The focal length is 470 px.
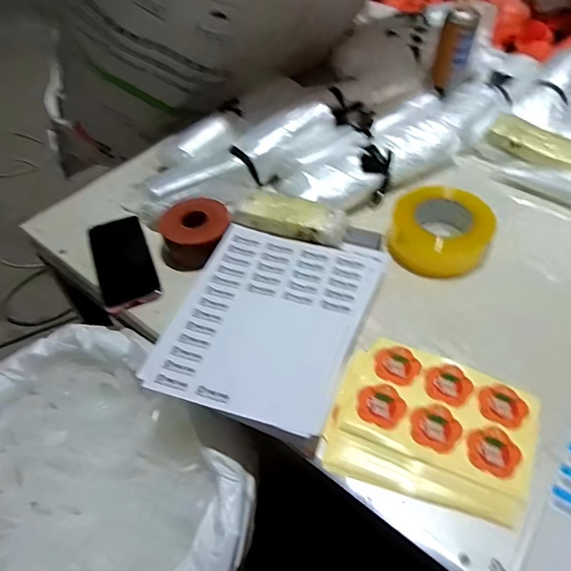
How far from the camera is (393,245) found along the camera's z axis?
2.239ft

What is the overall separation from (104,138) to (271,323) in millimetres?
785

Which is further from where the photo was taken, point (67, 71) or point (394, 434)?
point (67, 71)

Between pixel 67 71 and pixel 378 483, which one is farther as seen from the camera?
pixel 67 71

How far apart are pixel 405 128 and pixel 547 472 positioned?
54.8 cm

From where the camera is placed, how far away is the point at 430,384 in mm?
528

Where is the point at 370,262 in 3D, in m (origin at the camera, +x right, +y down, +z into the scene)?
(0.111, -0.029, 0.616)

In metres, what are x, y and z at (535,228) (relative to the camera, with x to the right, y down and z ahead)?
(0.370, -0.083, 0.699)

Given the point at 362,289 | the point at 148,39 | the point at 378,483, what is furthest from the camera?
the point at 148,39

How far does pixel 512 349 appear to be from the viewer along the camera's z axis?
0.57 m

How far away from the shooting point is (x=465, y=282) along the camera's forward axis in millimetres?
632

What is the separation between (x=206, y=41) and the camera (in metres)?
0.83

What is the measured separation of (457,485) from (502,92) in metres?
0.72

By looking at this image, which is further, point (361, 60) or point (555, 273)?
point (361, 60)

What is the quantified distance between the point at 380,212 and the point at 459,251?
137 millimetres

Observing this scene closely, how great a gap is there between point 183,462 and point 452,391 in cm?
33.3

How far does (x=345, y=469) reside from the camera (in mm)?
482

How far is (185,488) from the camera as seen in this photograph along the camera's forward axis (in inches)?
21.74

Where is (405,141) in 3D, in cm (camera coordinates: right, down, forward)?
(19.1, -22.6, 76.1)

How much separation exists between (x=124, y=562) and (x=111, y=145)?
91.1cm

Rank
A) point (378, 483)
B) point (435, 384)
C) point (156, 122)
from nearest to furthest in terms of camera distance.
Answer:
point (378, 483)
point (435, 384)
point (156, 122)

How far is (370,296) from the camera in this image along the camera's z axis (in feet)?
1.93

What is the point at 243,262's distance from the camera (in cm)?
62.3
